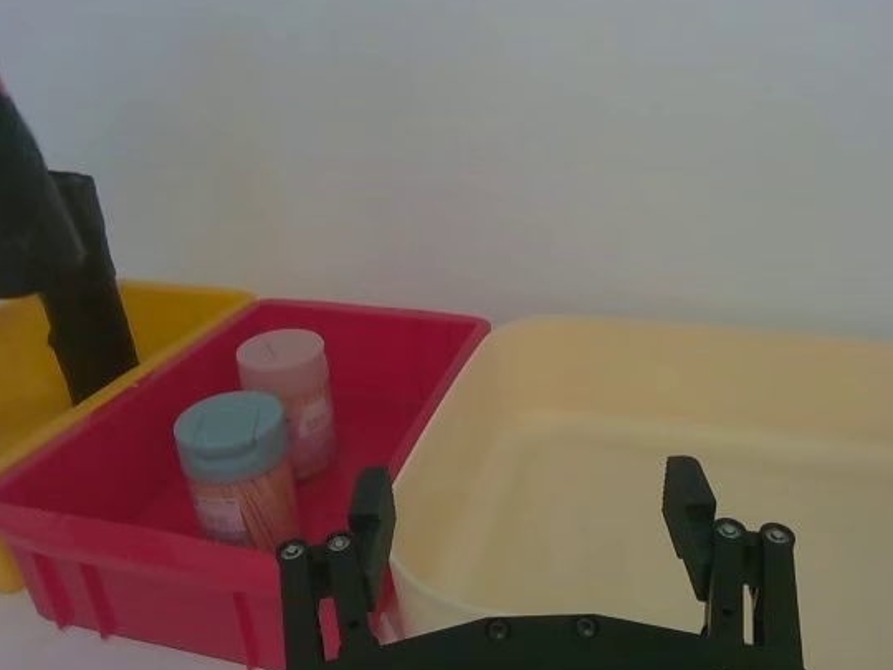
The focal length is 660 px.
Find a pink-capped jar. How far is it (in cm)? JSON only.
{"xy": [283, 363], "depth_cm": 36.6}
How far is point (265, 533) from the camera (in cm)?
32.4
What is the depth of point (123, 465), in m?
0.354
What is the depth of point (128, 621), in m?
0.290
